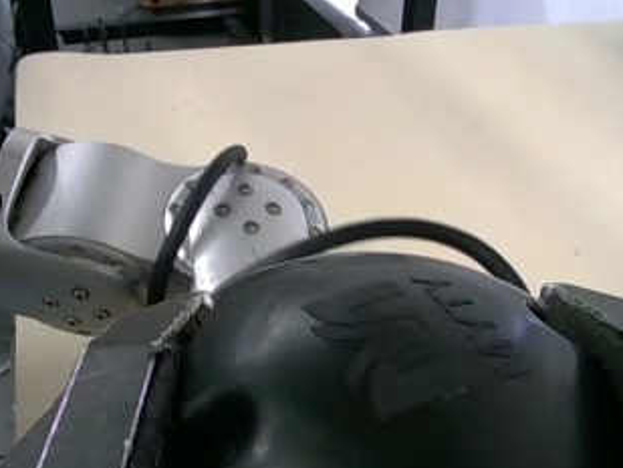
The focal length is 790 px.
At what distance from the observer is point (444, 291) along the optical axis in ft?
0.27

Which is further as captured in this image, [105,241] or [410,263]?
[105,241]

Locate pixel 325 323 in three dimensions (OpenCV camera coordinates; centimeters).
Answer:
(0.1, 0.9, 7.8)

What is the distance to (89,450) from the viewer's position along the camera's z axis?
6.5 centimetres

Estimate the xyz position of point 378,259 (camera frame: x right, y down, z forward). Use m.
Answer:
(0.007, 0.003, 0.090)

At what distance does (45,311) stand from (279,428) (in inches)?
8.41

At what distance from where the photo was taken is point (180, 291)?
0.818 feet

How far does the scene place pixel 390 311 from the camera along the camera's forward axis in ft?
0.26

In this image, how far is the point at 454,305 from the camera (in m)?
0.08

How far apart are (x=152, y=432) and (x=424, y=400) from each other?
0.02 metres

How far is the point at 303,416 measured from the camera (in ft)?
0.23

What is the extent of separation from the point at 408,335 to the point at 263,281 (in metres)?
0.02

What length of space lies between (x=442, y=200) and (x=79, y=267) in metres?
0.27

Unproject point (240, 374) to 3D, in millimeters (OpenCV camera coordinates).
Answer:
(-7, 13, 75)

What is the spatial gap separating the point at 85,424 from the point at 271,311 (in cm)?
2.2

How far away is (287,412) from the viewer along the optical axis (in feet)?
0.23

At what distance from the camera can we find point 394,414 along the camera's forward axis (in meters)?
0.07

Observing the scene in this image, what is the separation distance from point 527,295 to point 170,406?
0.04 m

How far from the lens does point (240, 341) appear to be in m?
0.08
